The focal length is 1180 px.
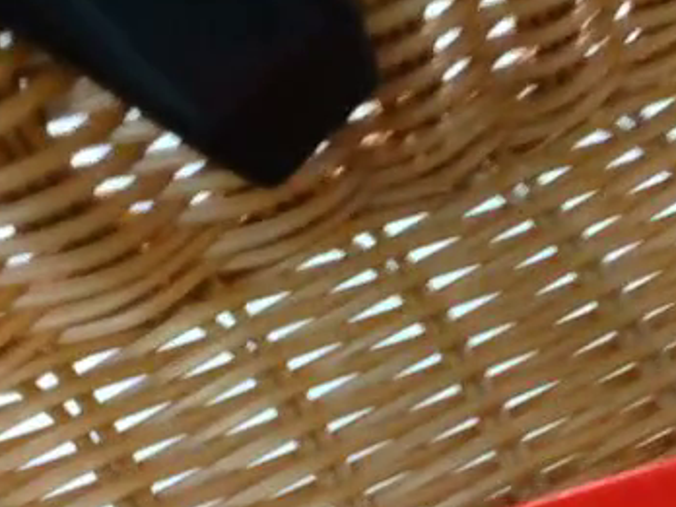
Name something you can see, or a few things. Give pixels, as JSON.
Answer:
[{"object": "basket floor", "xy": [133, 490]}]

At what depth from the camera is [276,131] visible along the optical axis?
158mm

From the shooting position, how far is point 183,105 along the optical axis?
0.15 metres

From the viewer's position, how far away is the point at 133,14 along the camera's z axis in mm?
143

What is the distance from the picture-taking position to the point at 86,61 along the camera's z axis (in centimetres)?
14.6

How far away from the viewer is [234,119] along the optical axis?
15.2 cm

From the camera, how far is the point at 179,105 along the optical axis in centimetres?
14.9

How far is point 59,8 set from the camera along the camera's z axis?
141mm

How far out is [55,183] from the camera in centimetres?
17.3
